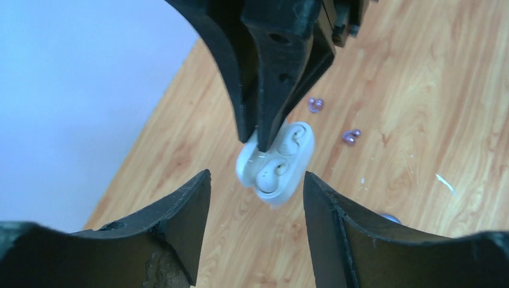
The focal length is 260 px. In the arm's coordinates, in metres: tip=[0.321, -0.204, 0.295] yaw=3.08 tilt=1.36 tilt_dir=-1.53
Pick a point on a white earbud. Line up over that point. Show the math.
White earbud: at (274, 169)
Going straight down, the gripper lands at: (272, 189)
Offset right in the picture ≈ 0.002 m
Offset up in the picture ≈ 0.013 m
Picture right, in the arm's axes = (cos(yaw), sin(yaw)) = (cos(3.08), sin(3.08)) = (-0.998, 0.062)
Picture up, in the arm's axes = (-sin(yaw), cos(yaw)) = (-0.062, -0.998)
Move = offset right · picture right + offset up · picture up = 0.002 · (-0.998, 0.062) + 0.013 · (-0.062, -0.998) = (-0.003, -0.013) m
Goal = tip + move = (0.321, -0.204) + (-0.003, -0.013) = (0.318, -0.217) m
Distance to move = √((-0.003)² + (-0.013)²) = 0.013 m
Lined up already (within 0.02 m)? 0.013 < 0.02, so yes
